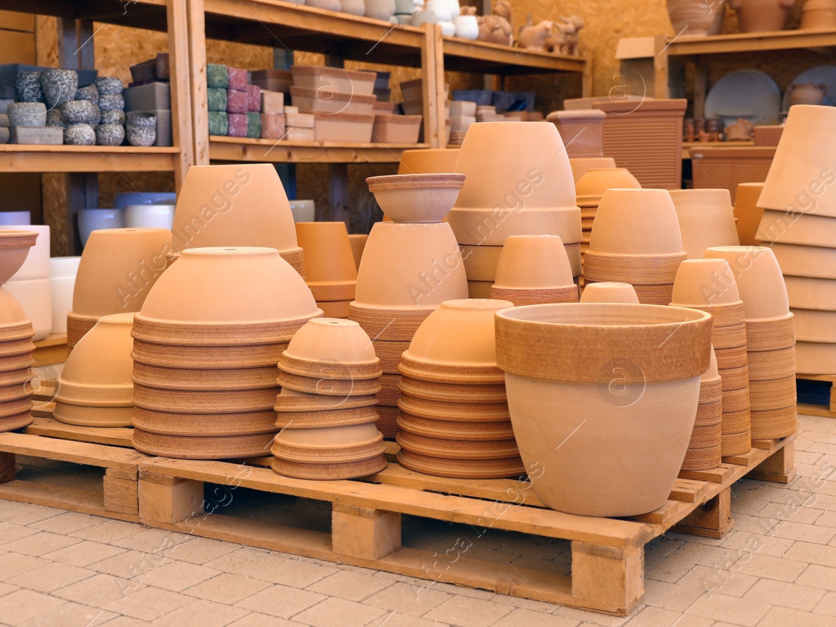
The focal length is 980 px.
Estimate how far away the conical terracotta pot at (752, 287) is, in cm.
300.0
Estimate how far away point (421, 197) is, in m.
2.889
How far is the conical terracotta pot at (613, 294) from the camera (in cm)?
261.5
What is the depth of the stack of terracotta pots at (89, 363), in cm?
303.9
